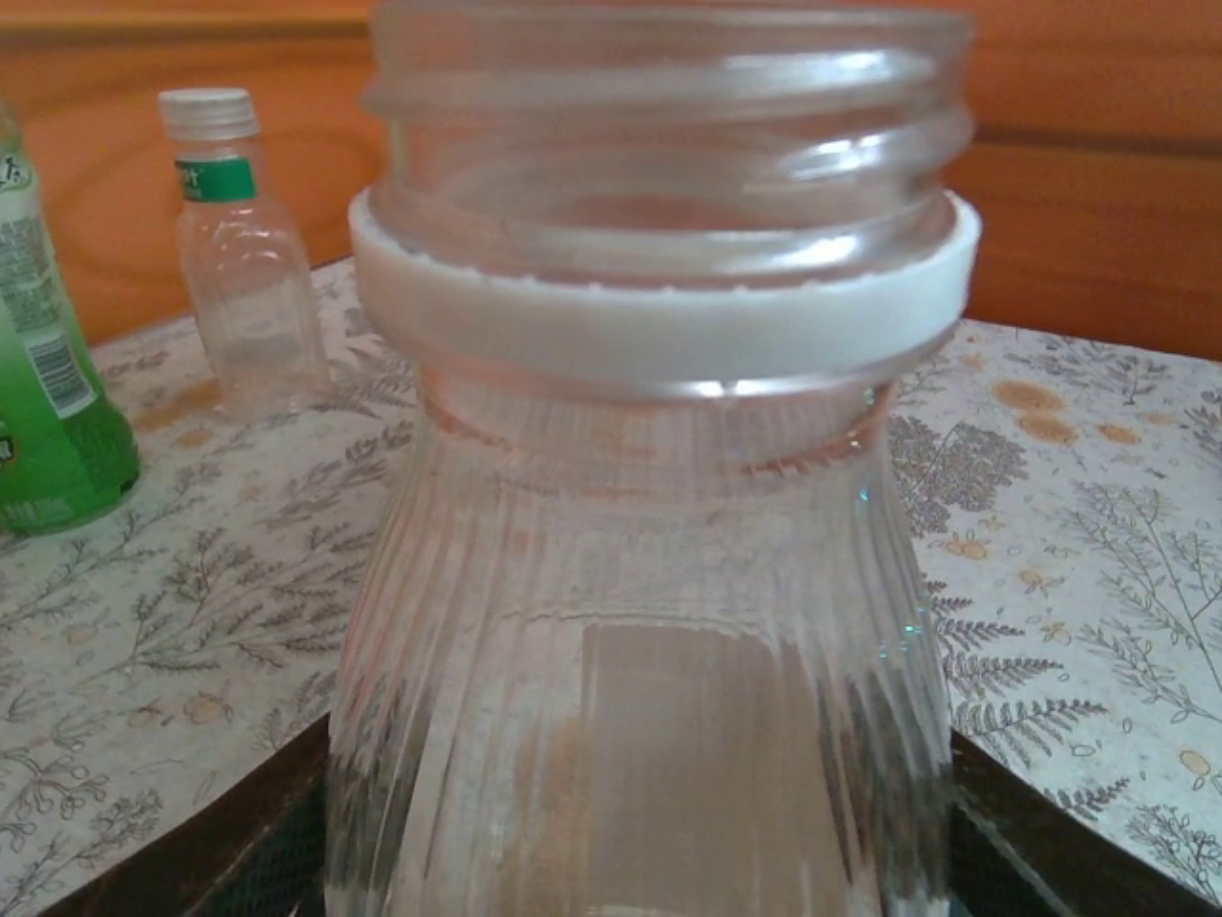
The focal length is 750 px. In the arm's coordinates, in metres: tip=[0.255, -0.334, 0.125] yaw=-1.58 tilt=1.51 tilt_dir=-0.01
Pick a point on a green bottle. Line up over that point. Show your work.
Green bottle: pixel (69, 463)
Where the gripper would land: below the picture
Offset right in the picture: about -0.232 m
Offset up in the picture: about 0.200 m
Picture right, in the arm's axes = (cos(yaw), sin(yaw)) = (cos(-1.58), sin(-1.58)) = (-0.009, -1.000)
Picture up, in the arm's axes = (-sin(yaw), cos(yaw)) = (1.000, -0.009)
Move = offset right * picture right + offset up * picture up = -0.232 * (-0.009, -1.000) + 0.200 * (1.000, -0.009) = (0.202, 0.230) m
Goal = tip + move = (0.255, -0.334) + (0.202, 0.230) = (0.457, -0.104) m
Length of the move = sqrt(0.202^2 + 0.230^2) = 0.306 m
Lined up to begin with (within 0.02 m)? 0.306 >= 0.02, so no
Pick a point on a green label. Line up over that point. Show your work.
Green label: pixel (214, 180)
Where the gripper would land: below the picture
Offset right in the picture: about -0.194 m
Offset up in the picture: about 0.302 m
Picture right, in the arm's axes = (cos(yaw), sin(yaw)) = (cos(-1.58), sin(-1.58)) = (-0.009, -1.000)
Picture up, in the arm's axes = (-sin(yaw), cos(yaw)) = (1.000, -0.009)
Move = offset right * picture right + offset up * picture up = -0.194 * (-0.009, -1.000) + 0.302 * (1.000, -0.009) = (0.304, 0.191) m
Goal = tip + move = (0.255, -0.334) + (0.304, 0.191) = (0.559, -0.143) m
Length of the move = sqrt(0.304^2 + 0.191^2) = 0.359 m
Lined up to begin with (within 0.02 m)? 0.359 >= 0.02, so no
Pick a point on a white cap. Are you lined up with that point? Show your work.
White cap: pixel (193, 113)
Where the gripper would land: below the picture
Offset right in the picture: about -0.196 m
Offset up in the picture: about 0.303 m
Picture right, in the arm's axes = (cos(yaw), sin(yaw)) = (cos(-1.58), sin(-1.58)) = (-0.009, -1.000)
Picture up, in the arm's axes = (-sin(yaw), cos(yaw)) = (1.000, -0.009)
Move = offset right * picture right + offset up * picture up = -0.196 * (-0.009, -1.000) + 0.303 * (1.000, -0.009) = (0.305, 0.193) m
Goal = tip + move = (0.255, -0.334) + (0.305, 0.193) = (0.560, -0.141) m
Length of the move = sqrt(0.305^2 + 0.193^2) = 0.361 m
Lined up (within 0.02 m)? 0.361 >= 0.02, so no
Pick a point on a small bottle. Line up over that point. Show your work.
Small bottle: pixel (243, 258)
Where the gripper would land: below the picture
Offset right in the picture: about -0.188 m
Offset up in the picture: about 0.300 m
Picture right, in the arm's axes = (cos(yaw), sin(yaw)) = (cos(-1.58), sin(-1.58)) = (-0.009, -1.000)
Picture up, in the arm's axes = (-sin(yaw), cos(yaw)) = (1.000, -0.009)
Move = offset right * picture right + offset up * picture up = -0.188 * (-0.009, -1.000) + 0.300 * (1.000, -0.009) = (0.302, 0.185) m
Goal = tip + move = (0.255, -0.334) + (0.302, 0.185) = (0.557, -0.149) m
Length of the move = sqrt(0.302^2 + 0.185^2) = 0.354 m
Lined up to begin with (within 0.02 m)? 0.354 >= 0.02, so no
